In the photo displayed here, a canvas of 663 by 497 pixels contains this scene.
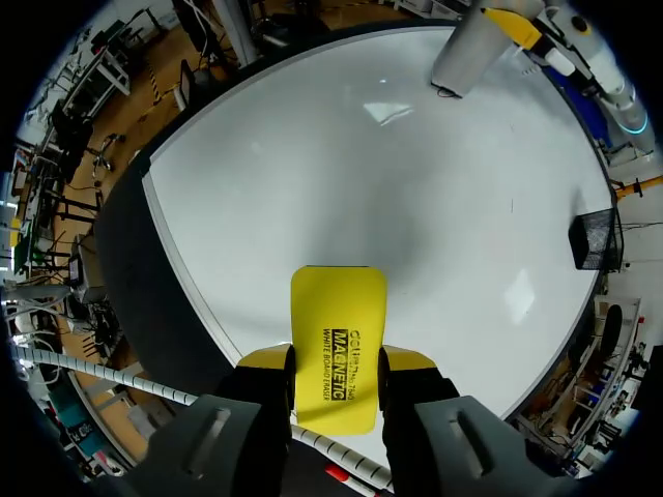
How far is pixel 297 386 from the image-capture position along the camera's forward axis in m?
0.10

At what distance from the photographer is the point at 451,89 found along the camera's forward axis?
191 mm

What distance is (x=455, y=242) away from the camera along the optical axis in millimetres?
187

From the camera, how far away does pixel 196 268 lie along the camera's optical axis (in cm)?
18.4

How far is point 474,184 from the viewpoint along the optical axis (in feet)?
0.62

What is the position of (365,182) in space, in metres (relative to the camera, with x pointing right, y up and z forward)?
(0.025, 0.064, 0.189)

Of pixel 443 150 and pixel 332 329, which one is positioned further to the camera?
pixel 443 150

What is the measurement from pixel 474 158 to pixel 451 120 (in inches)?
2.09

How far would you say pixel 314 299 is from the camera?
0.11 m

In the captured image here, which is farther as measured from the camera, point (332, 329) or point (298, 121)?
point (298, 121)

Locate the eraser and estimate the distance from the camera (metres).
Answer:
[340,331], 0.107 metres

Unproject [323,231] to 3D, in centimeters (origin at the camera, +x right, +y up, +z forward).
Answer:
(-1.1, 1.9, 18.6)

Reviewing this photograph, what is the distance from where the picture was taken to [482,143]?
19.3 cm

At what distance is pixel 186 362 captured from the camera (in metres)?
0.18

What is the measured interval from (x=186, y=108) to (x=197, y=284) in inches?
9.31

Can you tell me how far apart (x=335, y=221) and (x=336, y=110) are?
12.1 cm

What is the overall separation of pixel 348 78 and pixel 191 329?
32.9cm
